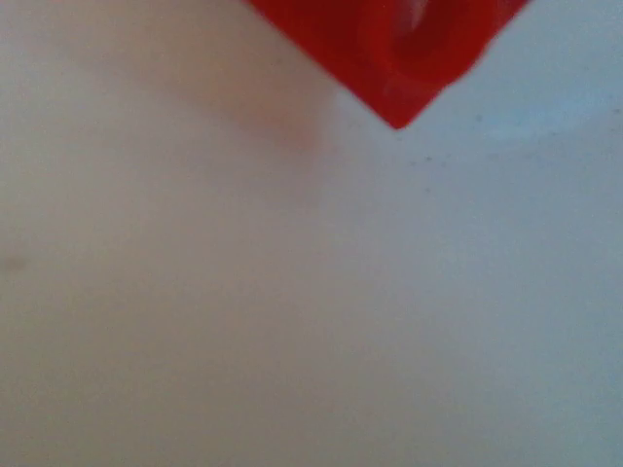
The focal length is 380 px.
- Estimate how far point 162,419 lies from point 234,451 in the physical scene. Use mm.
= 16
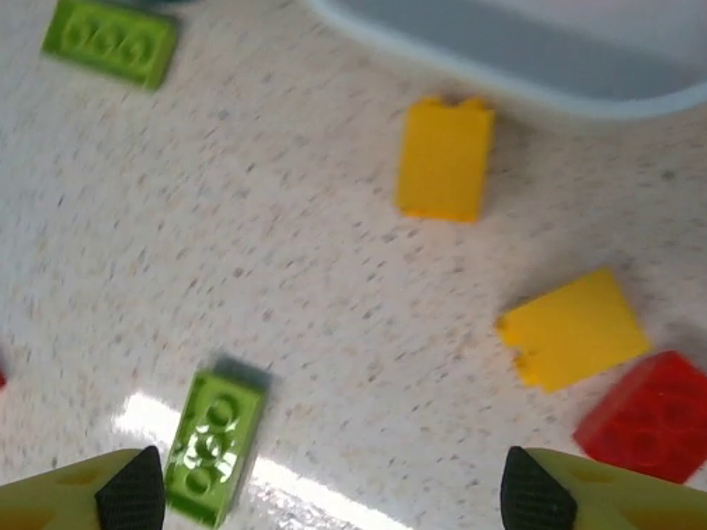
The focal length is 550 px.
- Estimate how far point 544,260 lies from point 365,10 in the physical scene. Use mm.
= 131
